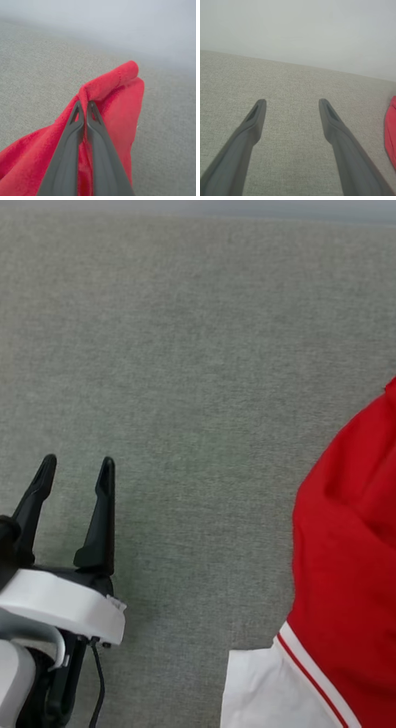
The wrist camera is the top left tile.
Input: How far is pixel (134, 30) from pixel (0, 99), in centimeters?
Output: 37.6 centimeters
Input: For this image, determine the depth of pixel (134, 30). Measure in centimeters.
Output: 38.1 centimeters
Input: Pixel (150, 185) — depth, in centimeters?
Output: 18.5 centimeters
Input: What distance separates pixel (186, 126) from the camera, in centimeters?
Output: 22.9 centimeters
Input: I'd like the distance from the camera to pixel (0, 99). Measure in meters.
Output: 0.227 meters
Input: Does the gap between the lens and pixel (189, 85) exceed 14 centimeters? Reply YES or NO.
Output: YES
